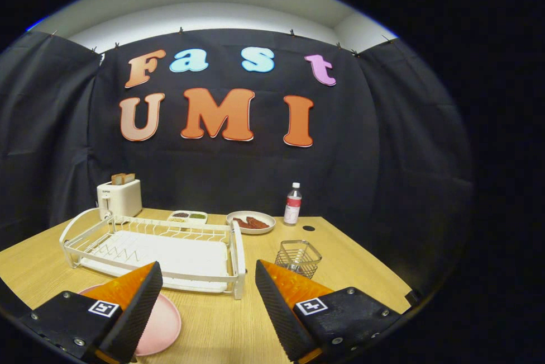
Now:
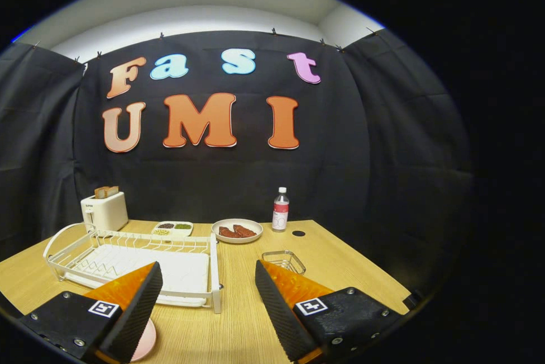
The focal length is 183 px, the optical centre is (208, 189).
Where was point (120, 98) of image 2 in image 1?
[138, 88]
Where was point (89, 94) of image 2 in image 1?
[106, 83]
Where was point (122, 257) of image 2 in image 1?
[140, 244]
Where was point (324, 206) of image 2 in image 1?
[333, 203]
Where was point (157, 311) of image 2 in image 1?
[178, 298]
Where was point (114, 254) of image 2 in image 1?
[132, 241]
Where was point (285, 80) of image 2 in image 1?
[302, 81]
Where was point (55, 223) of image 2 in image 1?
[65, 210]
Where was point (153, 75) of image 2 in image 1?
[172, 67]
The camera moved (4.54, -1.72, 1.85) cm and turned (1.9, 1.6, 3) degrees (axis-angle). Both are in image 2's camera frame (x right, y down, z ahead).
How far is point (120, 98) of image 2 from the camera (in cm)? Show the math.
In image 1: (138, 88)
Lens distortion: too large to triangulate
Estimated depth: about 82.6 cm
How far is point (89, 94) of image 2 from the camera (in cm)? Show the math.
In image 1: (106, 83)
Lens distortion: too large to triangulate
Estimated depth: about 80.3 cm
